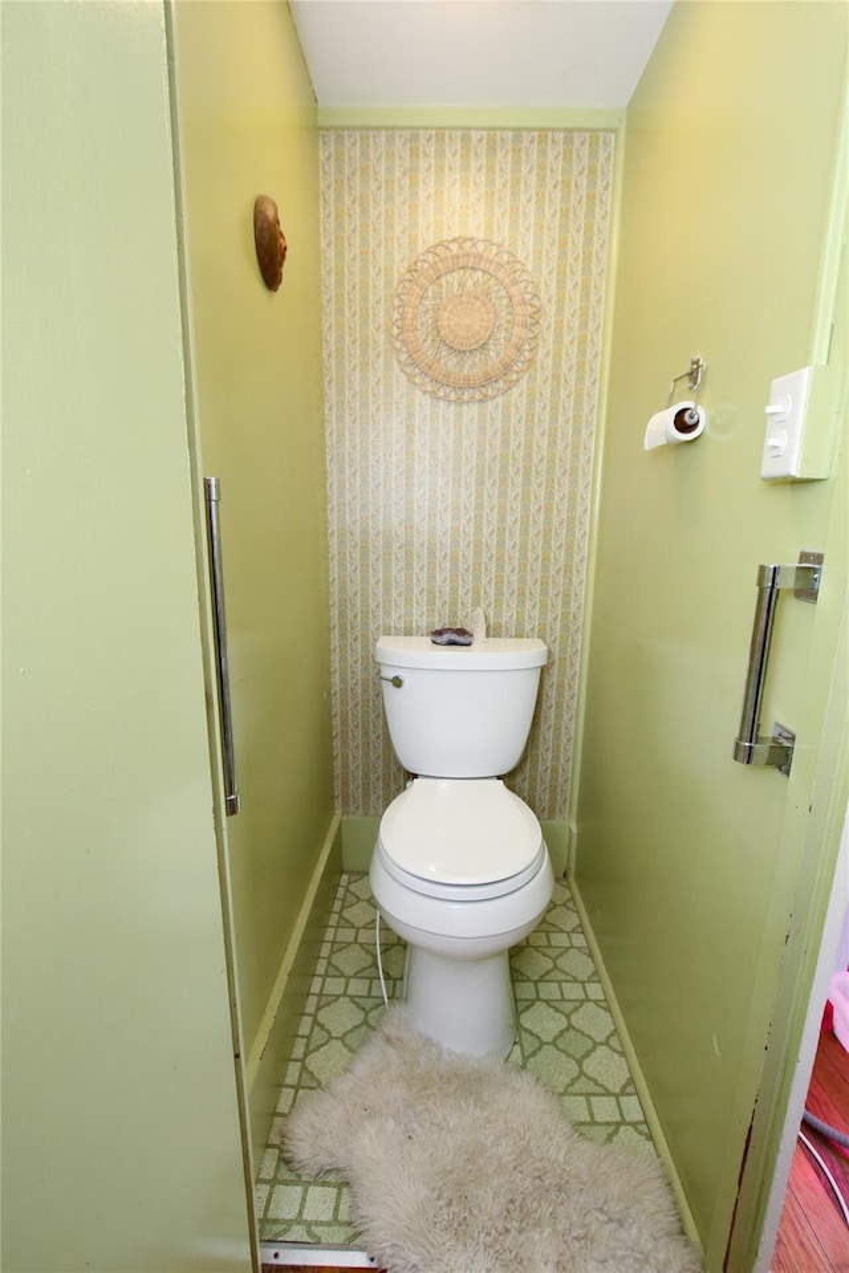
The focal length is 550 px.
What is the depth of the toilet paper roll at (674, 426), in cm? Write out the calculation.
Endpoints: (644, 431), (705, 417)
Real span ≈ 11.0 cm
Apparent span = √((705 - 644)² + (431 - 417)²) = 63 px
Distance = focal length · real span / apparent span = 550 · 11.0 / 63 = 96.0 cm
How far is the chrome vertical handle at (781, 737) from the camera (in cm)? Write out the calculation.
Endpoints: (802, 552), (771, 768)
Real span ≈ 27.9 cm
Apparent span = √((802 - 771)² + (768 - 552)²) = 218 px
Distance = focal length · real span / apparent span = 550 · 27.9 / 218 = 70.4 cm
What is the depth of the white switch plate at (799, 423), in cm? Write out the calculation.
Endpoints: (806, 367), (798, 481)
Real span ≈ 13.3 cm
Apparent span = √((806 - 798)² + (481 - 367)²) = 114 px
Distance = focal length · real span / apparent span = 550 · 13.3 / 114 = 64.2 cm
